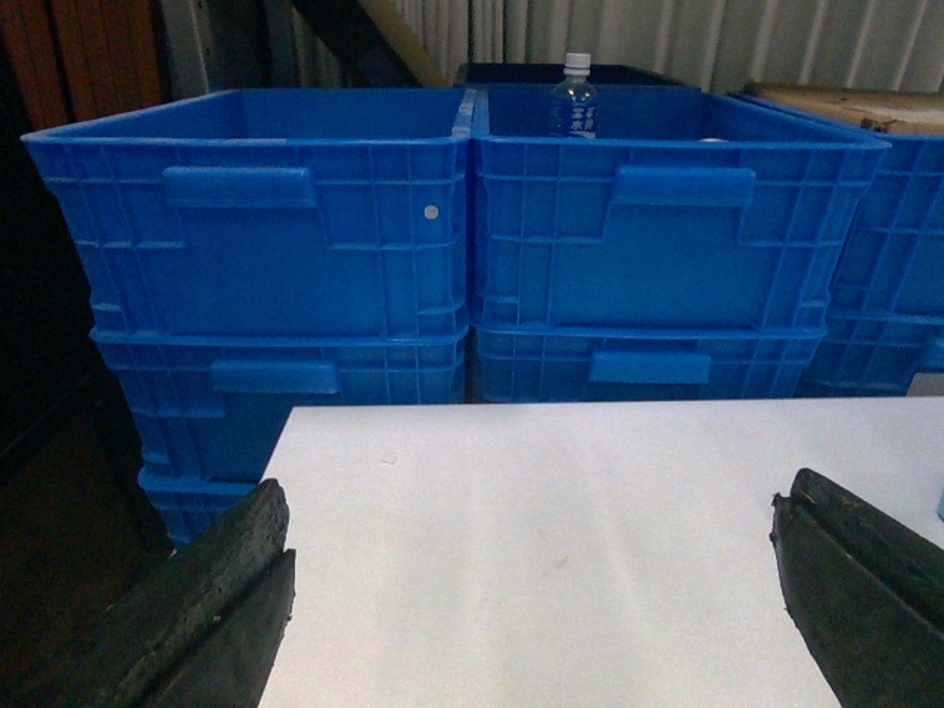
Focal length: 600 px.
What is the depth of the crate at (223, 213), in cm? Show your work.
Actual span ~ 29.8 cm
Edges: (64, 213), (465, 213)
Span in the image = 465 - 64 = 401 px
Distance = focal length * actual span / span in the image = 600 * 29.8 / 401 = 44.6 cm
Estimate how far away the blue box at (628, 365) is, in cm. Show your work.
Actual span ~ 30.0 cm
Edges: (475, 364), (806, 367)
Span in the image = sqrt((806 - 475)**2 + (367 - 364)**2) = 331 px
Distance = focal length * actual span / span in the image = 600 * 30.0 / 331 = 54.4 cm
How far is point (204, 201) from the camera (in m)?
0.417
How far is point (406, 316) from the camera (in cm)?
48.0
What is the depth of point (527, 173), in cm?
44.8
